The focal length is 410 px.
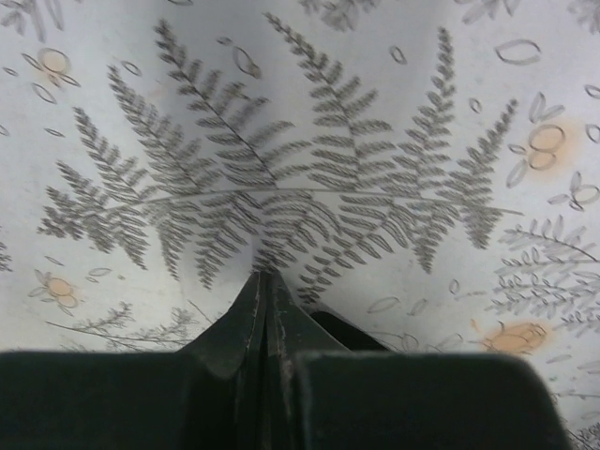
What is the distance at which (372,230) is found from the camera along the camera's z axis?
137mm

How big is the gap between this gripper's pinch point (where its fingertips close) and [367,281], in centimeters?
3.7

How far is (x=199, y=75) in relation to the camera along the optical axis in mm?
110

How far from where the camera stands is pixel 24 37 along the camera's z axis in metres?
0.105

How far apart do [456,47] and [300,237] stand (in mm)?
71

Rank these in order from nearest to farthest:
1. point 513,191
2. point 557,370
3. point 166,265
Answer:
1. point 513,191
2. point 166,265
3. point 557,370

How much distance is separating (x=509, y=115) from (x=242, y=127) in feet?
0.242

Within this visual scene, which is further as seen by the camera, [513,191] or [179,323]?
[179,323]

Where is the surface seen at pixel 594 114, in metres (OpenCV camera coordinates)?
(0.078, -0.029, 0.114)

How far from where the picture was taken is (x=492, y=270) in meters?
0.145

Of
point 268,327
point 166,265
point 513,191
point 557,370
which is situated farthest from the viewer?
point 557,370

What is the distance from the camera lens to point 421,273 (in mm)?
146

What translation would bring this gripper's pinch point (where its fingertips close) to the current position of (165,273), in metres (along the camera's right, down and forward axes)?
(-0.039, -0.002, 0.002)

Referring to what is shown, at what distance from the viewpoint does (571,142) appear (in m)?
0.119

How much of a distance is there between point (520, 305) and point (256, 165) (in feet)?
0.357

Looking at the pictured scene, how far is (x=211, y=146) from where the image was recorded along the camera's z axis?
121 mm

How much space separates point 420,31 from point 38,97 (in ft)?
0.354

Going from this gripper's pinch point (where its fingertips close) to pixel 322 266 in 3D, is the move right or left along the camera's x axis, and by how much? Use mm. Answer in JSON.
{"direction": "right", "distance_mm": 20}

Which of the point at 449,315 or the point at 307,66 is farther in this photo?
the point at 449,315

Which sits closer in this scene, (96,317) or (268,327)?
(268,327)

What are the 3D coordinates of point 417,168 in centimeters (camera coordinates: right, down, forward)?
(3.5, -1.7, 12.4)

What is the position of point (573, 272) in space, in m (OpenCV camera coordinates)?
(0.092, 0.016, 0.144)

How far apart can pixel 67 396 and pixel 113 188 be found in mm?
111

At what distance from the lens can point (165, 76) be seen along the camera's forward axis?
0.110m

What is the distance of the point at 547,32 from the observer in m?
0.103

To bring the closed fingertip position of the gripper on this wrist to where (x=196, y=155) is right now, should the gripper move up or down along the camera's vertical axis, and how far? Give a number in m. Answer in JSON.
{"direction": "up", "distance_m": 0.042}

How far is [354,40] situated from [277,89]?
0.077 ft
